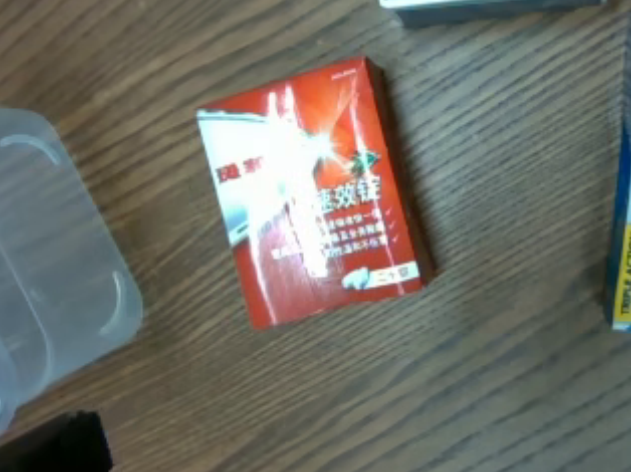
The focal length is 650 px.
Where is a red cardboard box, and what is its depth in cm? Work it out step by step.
Location: (322, 233)
Endpoints: (285, 80), (341, 304)
Apparent size = sqrt((341 - 285)^2 + (304 - 80)^2) = 231 px
Real size ≈ 8.5 cm
Distance = focal length * real size / apparent size = 650 * 8.5 / 231 = 23.9 cm
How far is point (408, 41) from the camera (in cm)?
25.8
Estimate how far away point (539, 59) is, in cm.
25.0
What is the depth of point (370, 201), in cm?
23.3
